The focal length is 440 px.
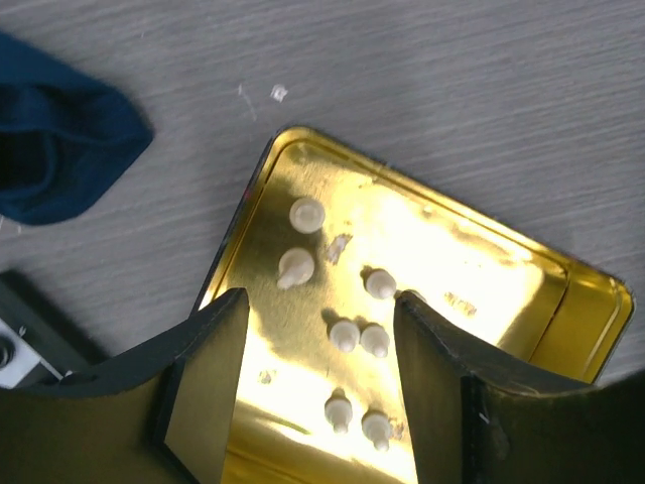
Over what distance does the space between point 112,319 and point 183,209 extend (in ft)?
0.233

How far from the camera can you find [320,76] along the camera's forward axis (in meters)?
0.224

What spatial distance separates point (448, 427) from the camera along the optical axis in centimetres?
8.0

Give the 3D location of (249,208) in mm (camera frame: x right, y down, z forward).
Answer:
(-37, -17, 225)

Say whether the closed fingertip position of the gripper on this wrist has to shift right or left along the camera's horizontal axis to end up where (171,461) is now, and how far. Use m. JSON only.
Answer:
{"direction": "left", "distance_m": 0.025}

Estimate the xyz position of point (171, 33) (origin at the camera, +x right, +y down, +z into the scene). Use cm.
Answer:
(-7.6, -10.5, 22.0)

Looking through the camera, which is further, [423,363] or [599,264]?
[599,264]

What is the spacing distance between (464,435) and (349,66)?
0.195 meters

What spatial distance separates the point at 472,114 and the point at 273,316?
0.485 ft

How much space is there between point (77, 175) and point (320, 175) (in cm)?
12.3

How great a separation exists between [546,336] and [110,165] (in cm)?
24.5

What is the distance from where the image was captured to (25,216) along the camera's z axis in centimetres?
21.9

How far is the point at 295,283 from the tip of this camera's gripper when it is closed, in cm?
7.9

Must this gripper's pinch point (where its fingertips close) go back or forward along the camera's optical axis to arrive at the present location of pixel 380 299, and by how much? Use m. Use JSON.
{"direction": "forward", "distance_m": 0.077}

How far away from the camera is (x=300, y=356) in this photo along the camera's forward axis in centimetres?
23.3

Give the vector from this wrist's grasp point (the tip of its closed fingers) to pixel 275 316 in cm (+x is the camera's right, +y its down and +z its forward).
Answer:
(-2.3, 1.9, 8.1)

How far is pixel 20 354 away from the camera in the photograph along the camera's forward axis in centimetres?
21.6

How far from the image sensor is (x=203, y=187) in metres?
0.228

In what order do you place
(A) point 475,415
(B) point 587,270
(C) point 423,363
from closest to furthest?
(A) point 475,415
(C) point 423,363
(B) point 587,270

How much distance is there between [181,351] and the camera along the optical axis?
0.090 meters

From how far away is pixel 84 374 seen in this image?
78 millimetres

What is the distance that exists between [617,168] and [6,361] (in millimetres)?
329

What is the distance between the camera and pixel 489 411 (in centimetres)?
6.0

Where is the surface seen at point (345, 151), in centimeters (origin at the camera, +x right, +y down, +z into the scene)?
(1.2, -4.6, 22.2)

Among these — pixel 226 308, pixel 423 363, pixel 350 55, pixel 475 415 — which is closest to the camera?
pixel 475 415

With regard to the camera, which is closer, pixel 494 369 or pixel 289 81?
pixel 494 369

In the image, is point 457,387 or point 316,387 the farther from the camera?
point 316,387
